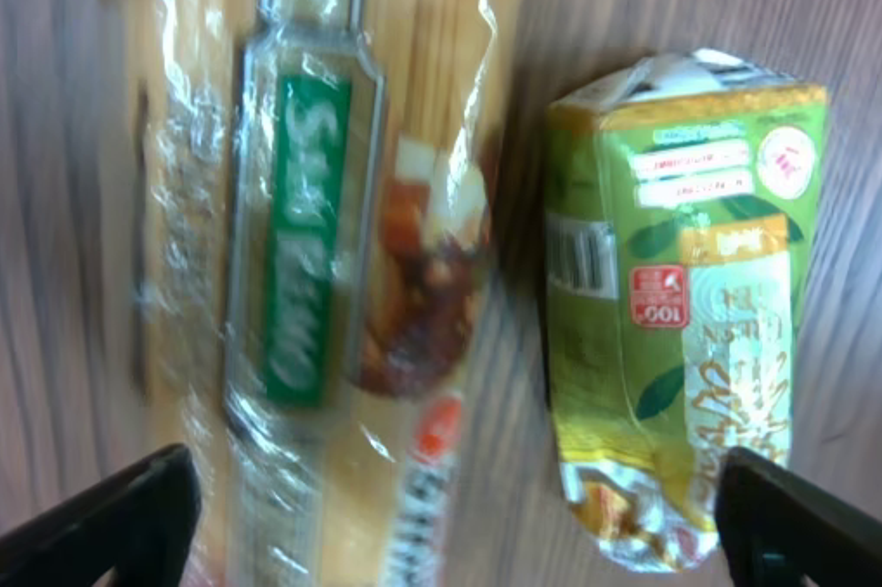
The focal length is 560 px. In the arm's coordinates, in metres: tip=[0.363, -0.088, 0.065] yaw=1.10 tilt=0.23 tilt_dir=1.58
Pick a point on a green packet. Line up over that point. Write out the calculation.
Green packet: pixel (687, 151)
Spot straight below the gripper: (406, 317)
Gap right in the image ≈ 0.056 m
Gap up in the image ≈ 0.050 m
Image right, in the arm's axes = (cos(yaw), sin(yaw)) = (cos(1.10), sin(1.10)) = (0.454, 0.891)
Image up, in the arm's axes = (-sin(yaw), cos(yaw)) = (-0.891, 0.454)
Move = gap right × image right + gap up × image up = 0.056 × (0.454, 0.891) + 0.050 × (-0.891, 0.454) = (-0.019, 0.073) m
Target = tip + move = (0.363, -0.088) + (-0.019, 0.073) = (0.344, -0.015) m
Length of the move = √((-0.019)² + 0.073²) = 0.075 m
Lined up to begin with (within 0.02 m)? 0.075 ≥ 0.02, so no
